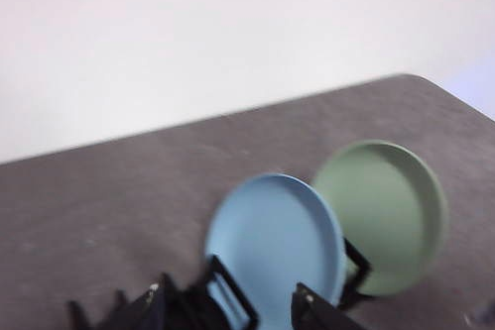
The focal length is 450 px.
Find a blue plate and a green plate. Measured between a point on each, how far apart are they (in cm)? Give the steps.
Blue plate: pixel (275, 233), depth ≈ 53.6 cm
Green plate: pixel (387, 200), depth ≈ 58.5 cm
Offset in the image plane ≈ 15.5 cm
Depth offset = 58.5 - 53.6 = 4.9 cm
Straight-line distance = √(offset in the image plane² + depth offset²) = √(15.5² + 4.9²) = 16.3 cm
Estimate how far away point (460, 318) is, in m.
0.608
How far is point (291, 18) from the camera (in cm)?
86.2
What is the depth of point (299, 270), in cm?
50.6
